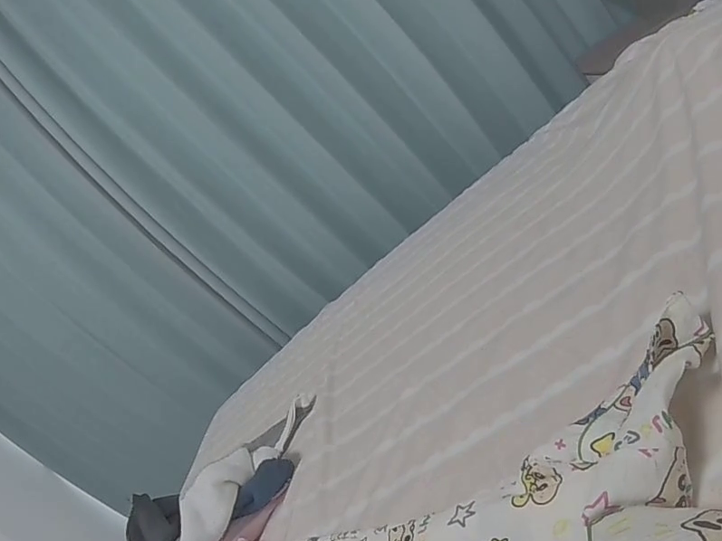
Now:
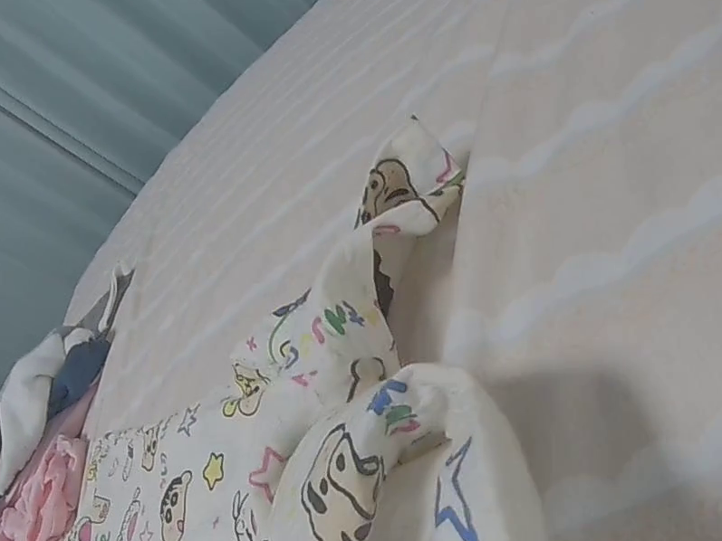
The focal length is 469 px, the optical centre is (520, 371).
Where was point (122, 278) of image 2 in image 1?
[301, 409]
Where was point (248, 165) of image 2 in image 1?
[453, 321]
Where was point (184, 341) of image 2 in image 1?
[419, 458]
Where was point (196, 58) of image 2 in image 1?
[346, 227]
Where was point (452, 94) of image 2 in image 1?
[672, 276]
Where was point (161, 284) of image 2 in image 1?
[364, 415]
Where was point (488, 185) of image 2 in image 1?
out of view
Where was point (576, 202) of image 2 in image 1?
out of view
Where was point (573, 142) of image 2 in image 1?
out of view
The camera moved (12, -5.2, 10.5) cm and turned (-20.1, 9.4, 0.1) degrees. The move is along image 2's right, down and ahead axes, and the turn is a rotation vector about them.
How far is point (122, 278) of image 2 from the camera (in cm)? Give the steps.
Same point in image 1: (301, 409)
Lens distortion: too large to triangulate
Depth by eye ≈ 63.5 cm
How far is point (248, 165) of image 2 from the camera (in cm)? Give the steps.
Same point in image 1: (453, 321)
Lens distortion: too large to triangulate
Depth by eye ≈ 48.2 cm
